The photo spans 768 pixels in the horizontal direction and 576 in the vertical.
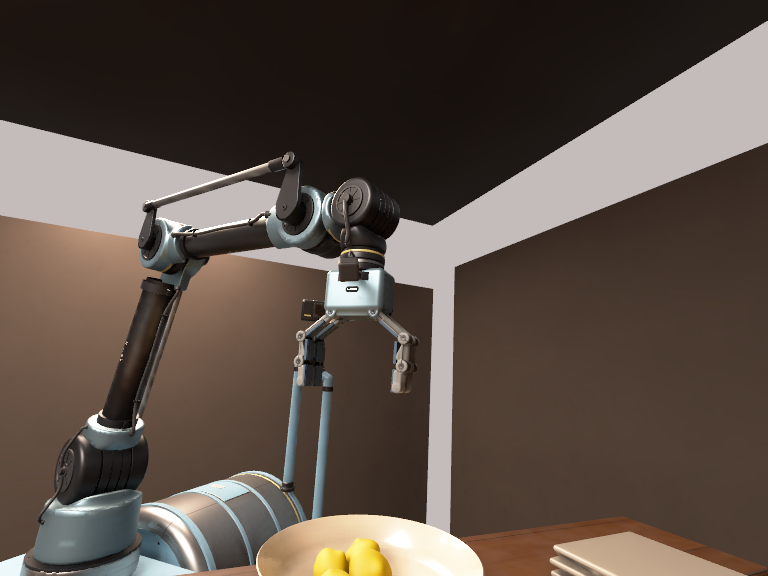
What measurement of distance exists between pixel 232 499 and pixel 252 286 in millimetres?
1411

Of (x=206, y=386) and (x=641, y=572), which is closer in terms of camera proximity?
(x=641, y=572)

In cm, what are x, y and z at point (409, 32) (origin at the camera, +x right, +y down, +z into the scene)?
(9.2, -91.8, 138.8)

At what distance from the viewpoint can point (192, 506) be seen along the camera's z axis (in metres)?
1.004

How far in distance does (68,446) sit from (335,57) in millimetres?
1498

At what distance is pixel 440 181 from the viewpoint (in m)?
2.410

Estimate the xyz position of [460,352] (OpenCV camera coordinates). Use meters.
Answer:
(0.480, 0.405, 2.424)

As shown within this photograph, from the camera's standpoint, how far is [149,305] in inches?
32.74

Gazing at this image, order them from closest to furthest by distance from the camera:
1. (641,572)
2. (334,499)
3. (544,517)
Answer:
(641,572)
(544,517)
(334,499)

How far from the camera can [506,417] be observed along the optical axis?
198.6 cm

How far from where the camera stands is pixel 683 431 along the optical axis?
1.261 m

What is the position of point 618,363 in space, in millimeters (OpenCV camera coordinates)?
(906, 292, 1492)

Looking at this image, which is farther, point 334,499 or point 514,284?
point 334,499

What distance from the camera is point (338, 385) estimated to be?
242.8 cm

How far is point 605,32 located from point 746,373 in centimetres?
119.6

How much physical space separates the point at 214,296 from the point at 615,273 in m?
2.023

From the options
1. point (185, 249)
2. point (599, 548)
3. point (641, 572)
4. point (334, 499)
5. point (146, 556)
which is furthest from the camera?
point (334, 499)

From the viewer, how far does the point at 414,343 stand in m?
0.499

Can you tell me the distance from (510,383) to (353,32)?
1719 millimetres

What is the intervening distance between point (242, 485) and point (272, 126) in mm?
1634

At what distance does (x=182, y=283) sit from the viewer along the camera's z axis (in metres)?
0.855

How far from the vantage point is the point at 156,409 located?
2005 millimetres

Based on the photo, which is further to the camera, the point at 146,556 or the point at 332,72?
the point at 332,72
